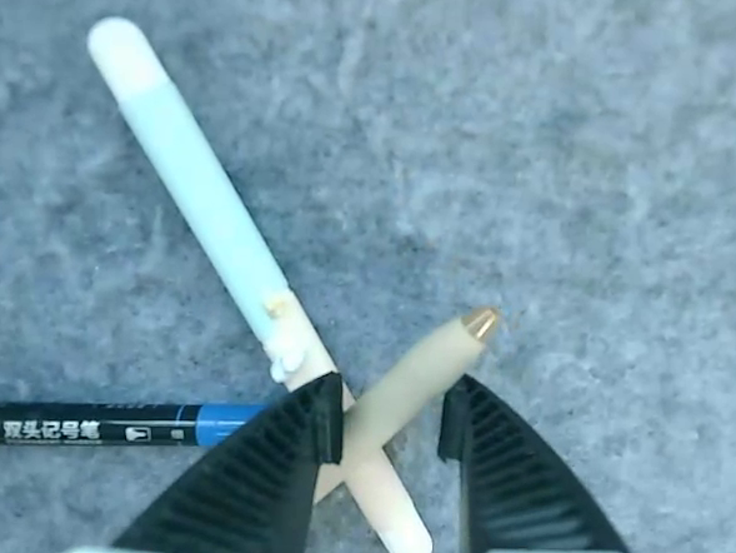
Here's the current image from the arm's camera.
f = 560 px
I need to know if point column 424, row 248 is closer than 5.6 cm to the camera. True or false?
false
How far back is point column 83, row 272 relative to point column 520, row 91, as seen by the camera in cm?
It's 2.4 cm deeper.
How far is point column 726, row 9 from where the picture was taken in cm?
Maybe 10.9 cm.
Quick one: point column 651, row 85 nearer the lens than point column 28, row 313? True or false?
true
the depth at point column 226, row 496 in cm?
Point column 226, row 496 sits about 9.0 cm away.
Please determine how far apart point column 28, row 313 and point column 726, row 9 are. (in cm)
Roughly 17.3 cm in a straight line.
